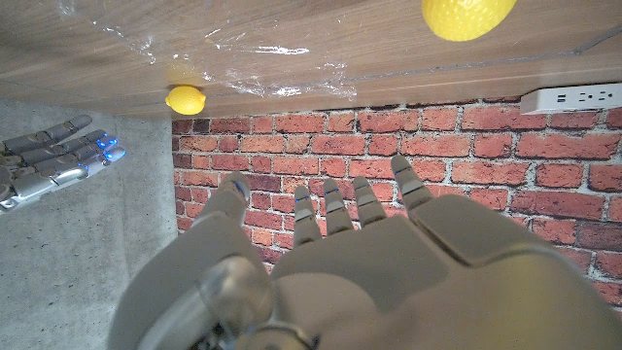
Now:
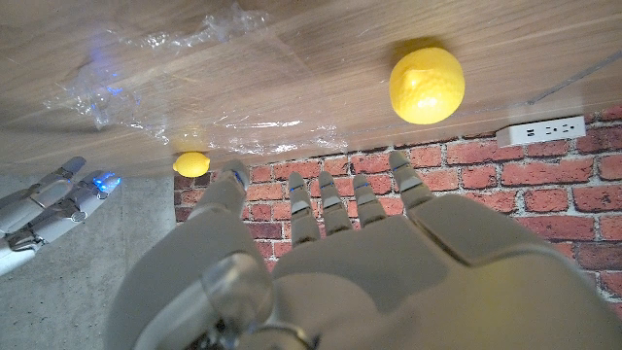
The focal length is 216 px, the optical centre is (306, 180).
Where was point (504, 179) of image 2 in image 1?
[520, 150]
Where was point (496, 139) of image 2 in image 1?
[519, 105]
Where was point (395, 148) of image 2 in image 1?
[407, 106]
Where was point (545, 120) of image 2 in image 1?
[582, 84]
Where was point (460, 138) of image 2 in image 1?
[480, 101]
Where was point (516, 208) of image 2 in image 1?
[525, 181]
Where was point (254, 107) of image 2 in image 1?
[252, 17]
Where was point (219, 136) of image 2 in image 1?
[213, 63]
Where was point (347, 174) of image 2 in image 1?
[352, 131]
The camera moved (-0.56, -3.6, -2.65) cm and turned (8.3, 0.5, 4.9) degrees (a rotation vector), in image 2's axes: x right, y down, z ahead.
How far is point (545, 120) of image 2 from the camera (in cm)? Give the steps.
Match in image 1: (582, 84)
Lens distortion: small, but non-square pixels can throw off triangulation
Depth by eye ≈ 52.2 cm
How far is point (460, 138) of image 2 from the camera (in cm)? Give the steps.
Match in image 1: (480, 101)
Lens distortion: small, but non-square pixels can throw off triangulation
Depth by eye ≈ 65.0 cm
